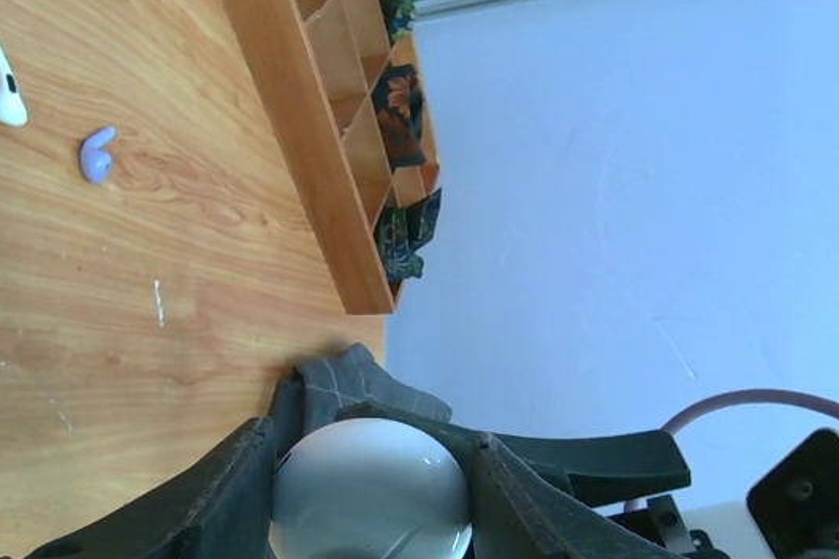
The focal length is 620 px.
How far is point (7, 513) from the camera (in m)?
0.26
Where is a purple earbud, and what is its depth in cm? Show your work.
Pixel: (95, 159)
Edge pixels: (94, 183), (98, 130)
Size in the image = √((98 - 94)² + (183 - 130)²) = 53 px
True size ≈ 2.7 cm
Distance = focal length · true size / size in the image = 620 · 2.7 / 53 = 31.6 cm
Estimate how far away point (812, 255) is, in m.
0.64
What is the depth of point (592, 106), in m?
0.71
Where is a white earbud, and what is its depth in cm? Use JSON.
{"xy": [3, 100], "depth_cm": 25.0}
